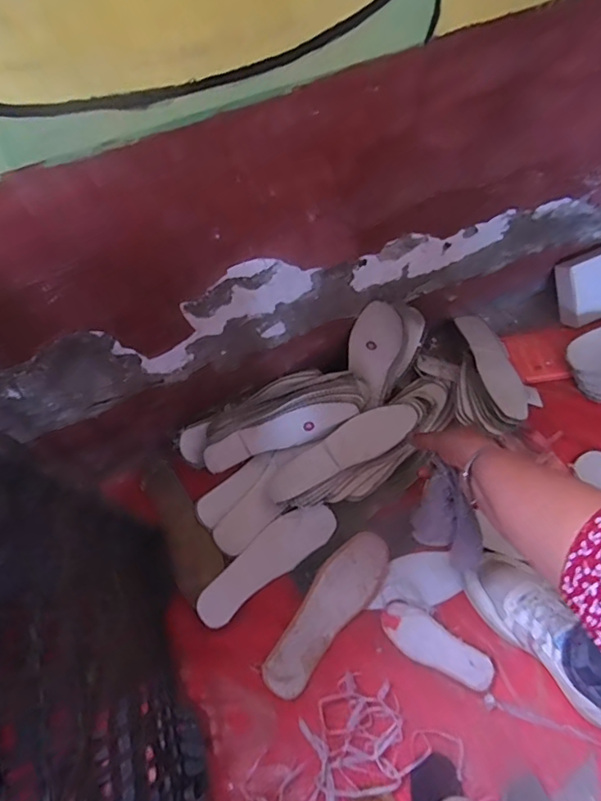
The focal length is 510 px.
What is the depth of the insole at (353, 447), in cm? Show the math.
Edges: (269, 486), (417, 412)
Real size: about 22.8 cm
Size in the image = sqrt((417 - 269)^2 + (486 - 412)^2) = 165 px
Distance from the camera = focal length * real size / size in the image = 510 * 22.8 / 165 = 70.5 cm
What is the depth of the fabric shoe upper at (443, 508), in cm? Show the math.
Edges: (455, 470), (455, 567)
Real size: about 11.2 cm
Size in the image = 567 - 470 = 97 px
Distance from the camera = focal length * real size / size in the image = 510 * 11.2 / 97 = 58.9 cm
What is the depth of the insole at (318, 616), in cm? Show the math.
Edges: (382, 538), (267, 687)
Real size: about 24.5 cm
Size in the image = sqrt((382 - 267)^2 + (687 - 538)^2) = 188 px
Distance from the camera = focal length * real size / size in the image = 510 * 24.5 / 188 = 66.5 cm
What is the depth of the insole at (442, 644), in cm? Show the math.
Edges: (383, 609), (490, 688)
Real size: about 17.1 cm
Size in the image = sqrt((490 - 383)^2 + (688 - 609)^2) = 133 px
Distance from the camera = focal length * real size / size in the image = 510 * 17.1 / 133 = 65.6 cm
